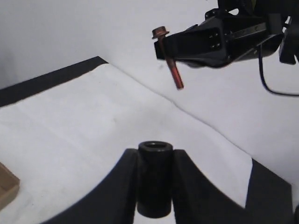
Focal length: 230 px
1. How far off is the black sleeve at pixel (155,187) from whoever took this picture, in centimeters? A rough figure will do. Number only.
11
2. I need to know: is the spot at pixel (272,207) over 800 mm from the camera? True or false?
False
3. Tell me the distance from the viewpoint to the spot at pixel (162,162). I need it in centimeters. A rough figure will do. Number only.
11
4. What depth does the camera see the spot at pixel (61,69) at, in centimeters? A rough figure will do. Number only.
68
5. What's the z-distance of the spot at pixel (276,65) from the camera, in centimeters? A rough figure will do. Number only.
58
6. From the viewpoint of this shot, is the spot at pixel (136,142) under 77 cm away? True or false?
True
